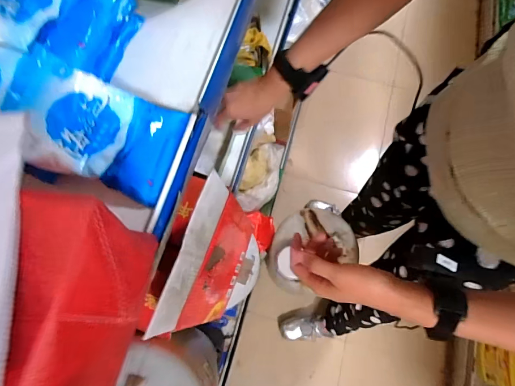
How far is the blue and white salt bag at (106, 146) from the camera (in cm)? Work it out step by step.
Edge pixels: (29, 109), (172, 165)
Actual size ≈ 16.1 cm
Apparent size = √((172 − 29)² + (165 − 109)²) = 154 px
Focal length ≈ 320 px
Distance from the camera = focal length × actual size ÷ apparent size = 320 × 16.1 ÷ 154 = 33.5 cm
